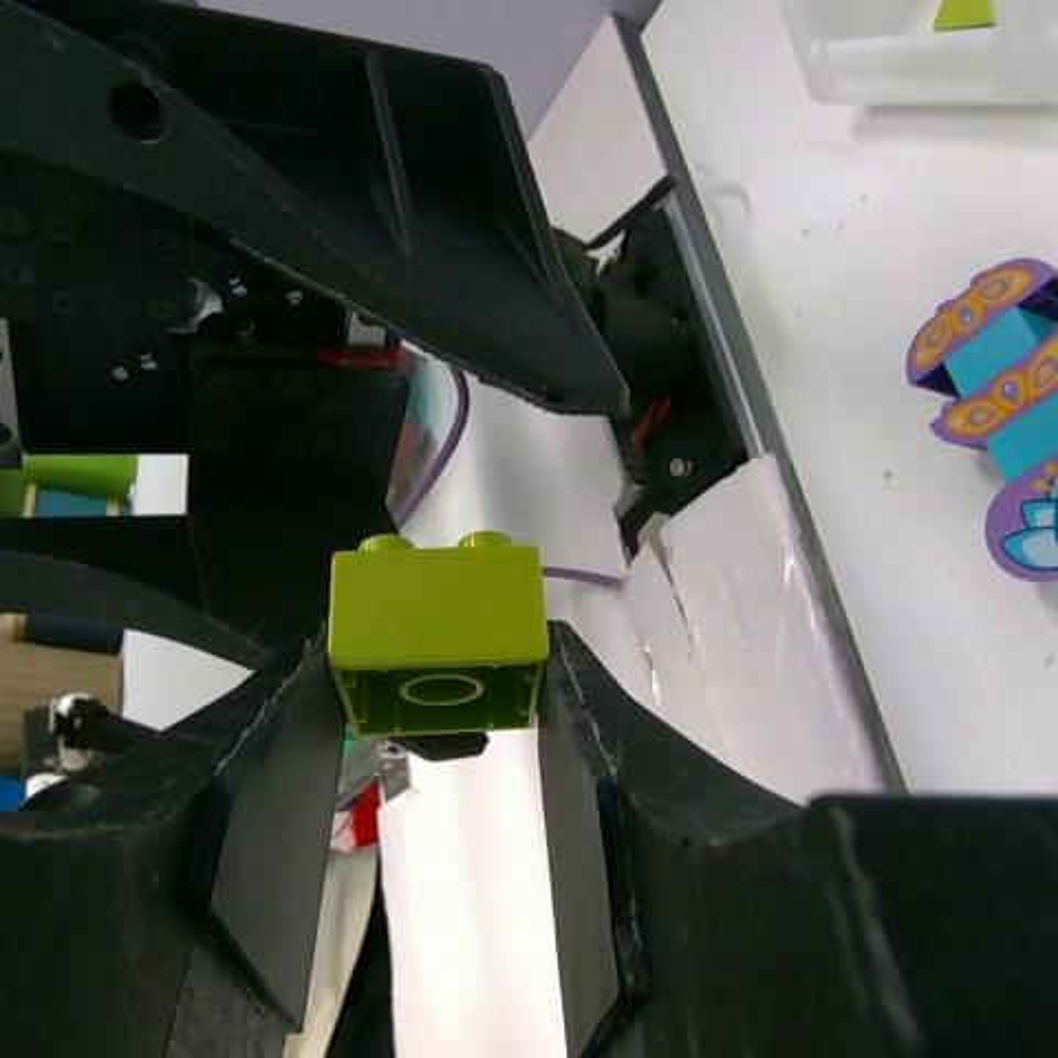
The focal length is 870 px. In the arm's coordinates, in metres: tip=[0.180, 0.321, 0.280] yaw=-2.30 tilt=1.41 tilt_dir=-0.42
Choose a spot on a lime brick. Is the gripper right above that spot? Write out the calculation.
Lime brick: at (437, 627)
Where the gripper would land: right of the image
Offset right in the image ≈ 0.020 m (as if seen from straight overhead; perspective puts the point's pixel left of the landing spot)
Offset up in the image ≈ -0.005 m
Image right, in the arm's axes = (cos(yaw), sin(yaw)) = (cos(-2.30), sin(-2.30)) = (-0.666, -0.746)
Image up, in the arm's axes = (-sin(yaw), cos(yaw)) = (0.746, -0.666)
Move = offset right * image right + offset up * image up = 0.020 * (-0.666, -0.746) + (-0.005) * (0.746, -0.666) = (-0.017, -0.012) m
Goal = tip + move = (0.180, 0.321) + (-0.017, -0.012) = (0.163, 0.309) m
Length of the move = sqrt((-0.017)^2 + (-0.012)^2) = 0.021 m
Lined up (within 0.02 m)? 0.021 >= 0.02, so no
